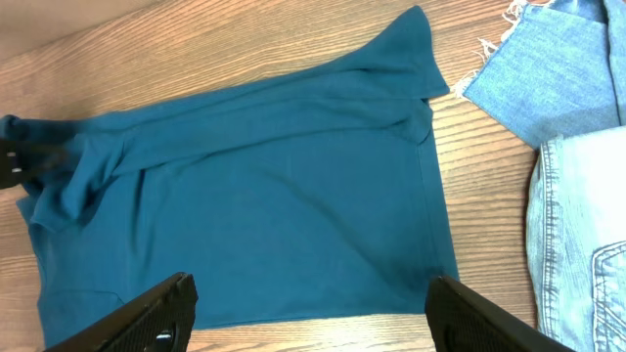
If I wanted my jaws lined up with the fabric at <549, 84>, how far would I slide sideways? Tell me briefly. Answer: Should be 263 mm to the right.
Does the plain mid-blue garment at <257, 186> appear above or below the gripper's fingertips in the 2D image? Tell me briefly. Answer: In the 2D image, the plain mid-blue garment at <257, 186> is above the gripper's fingertips.
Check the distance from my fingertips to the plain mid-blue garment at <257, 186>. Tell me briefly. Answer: I'd put it at 361 mm.
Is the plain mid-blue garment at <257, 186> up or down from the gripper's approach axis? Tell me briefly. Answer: Shift down.
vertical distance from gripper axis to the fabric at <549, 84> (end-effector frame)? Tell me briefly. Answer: Target offset 17 mm up.
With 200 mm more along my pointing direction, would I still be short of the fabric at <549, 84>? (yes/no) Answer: yes
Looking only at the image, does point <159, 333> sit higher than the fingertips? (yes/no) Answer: No.
